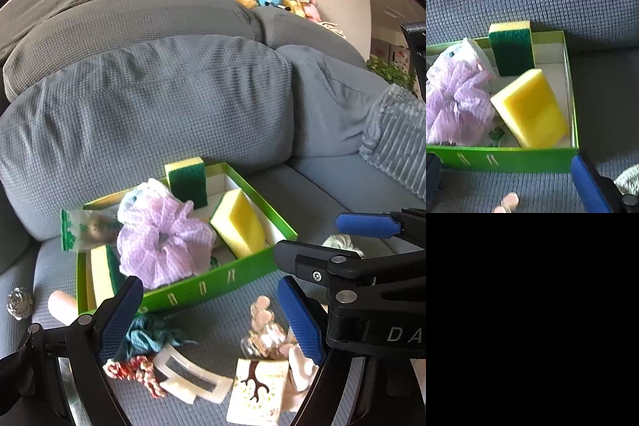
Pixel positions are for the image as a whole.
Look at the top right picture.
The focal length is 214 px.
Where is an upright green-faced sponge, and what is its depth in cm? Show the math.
Pixel: (511, 46)
Edge pixels: (492, 50), (532, 47)
Size in the image = √((532 - 492)² + (50 - 47)²) = 40 px
True size ≈ 6.2 cm
Distance = focal length · true size / size in the image = 214 · 6.2 / 40 = 33.2 cm
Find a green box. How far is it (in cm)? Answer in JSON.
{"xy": [478, 157], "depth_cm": 22.9}
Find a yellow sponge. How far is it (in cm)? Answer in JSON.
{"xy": [530, 110], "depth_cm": 23.4}
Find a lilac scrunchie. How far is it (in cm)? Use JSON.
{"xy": [450, 107], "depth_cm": 24.8}
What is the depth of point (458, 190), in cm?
25.6
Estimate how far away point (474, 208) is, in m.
0.236
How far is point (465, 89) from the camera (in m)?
0.243
